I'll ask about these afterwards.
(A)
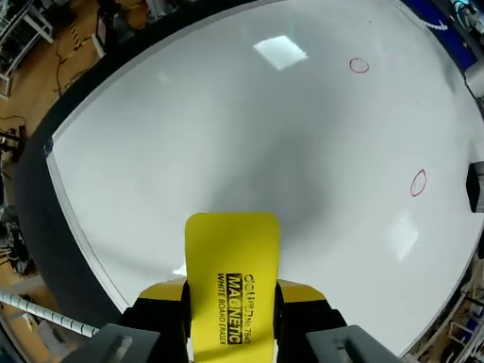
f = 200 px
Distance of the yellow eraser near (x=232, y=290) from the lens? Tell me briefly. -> Close to 3.3 in.
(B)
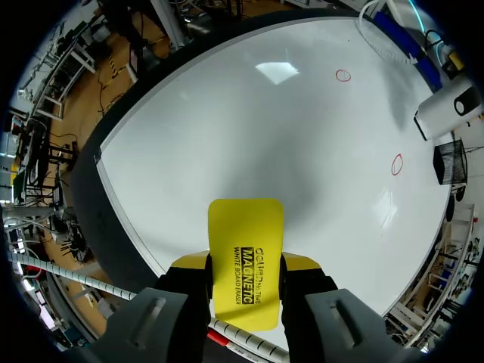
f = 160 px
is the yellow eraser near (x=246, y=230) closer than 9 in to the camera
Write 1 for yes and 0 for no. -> 1
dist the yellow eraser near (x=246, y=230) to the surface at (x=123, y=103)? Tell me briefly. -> The distance is about 10.5 in.
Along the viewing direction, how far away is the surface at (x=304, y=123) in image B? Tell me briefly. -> The camera is 6.5 in from the surface at (x=304, y=123) in image B.
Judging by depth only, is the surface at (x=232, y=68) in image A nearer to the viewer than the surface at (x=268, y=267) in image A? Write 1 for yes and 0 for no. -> 0
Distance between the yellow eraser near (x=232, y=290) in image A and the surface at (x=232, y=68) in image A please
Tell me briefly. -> Best guess: 7.5 in.
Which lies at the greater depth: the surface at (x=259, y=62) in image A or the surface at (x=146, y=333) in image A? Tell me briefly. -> That would be the surface at (x=259, y=62) in image A.
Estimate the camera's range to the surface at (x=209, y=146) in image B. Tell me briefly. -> Looks like 6.5 in.
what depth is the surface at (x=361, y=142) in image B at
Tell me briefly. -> Roughly 6.4 in from the viewpoint.
